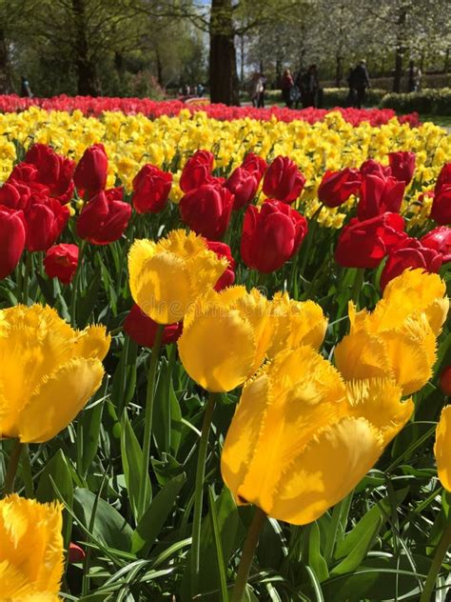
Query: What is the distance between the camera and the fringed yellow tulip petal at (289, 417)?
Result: 54.5 centimetres
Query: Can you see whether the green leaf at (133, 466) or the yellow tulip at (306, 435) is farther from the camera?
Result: the green leaf
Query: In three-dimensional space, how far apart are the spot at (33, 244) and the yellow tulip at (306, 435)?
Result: 61.8 centimetres
